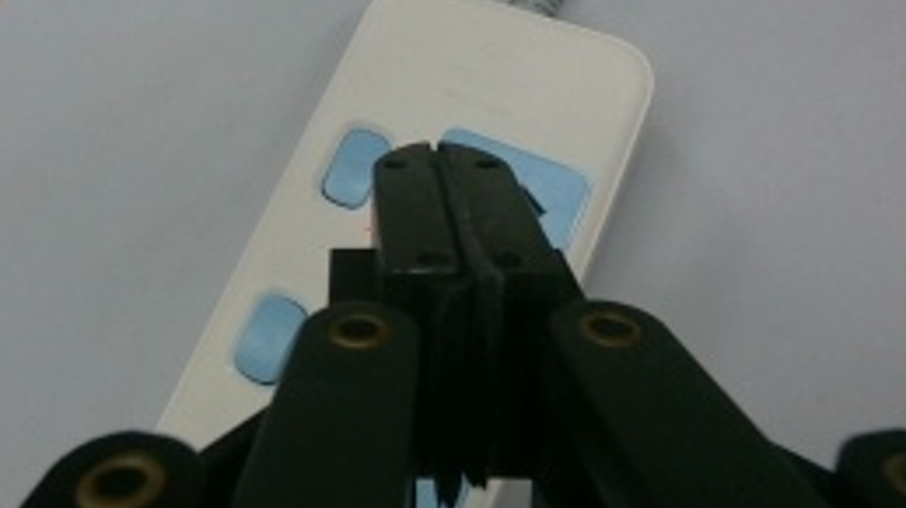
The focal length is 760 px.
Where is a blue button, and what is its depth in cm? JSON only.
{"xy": [264, 348], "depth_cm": 16.3}
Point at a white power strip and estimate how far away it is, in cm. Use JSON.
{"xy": [463, 71], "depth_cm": 17.7}
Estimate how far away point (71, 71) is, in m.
0.241
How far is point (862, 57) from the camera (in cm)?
19.0
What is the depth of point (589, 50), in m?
0.172
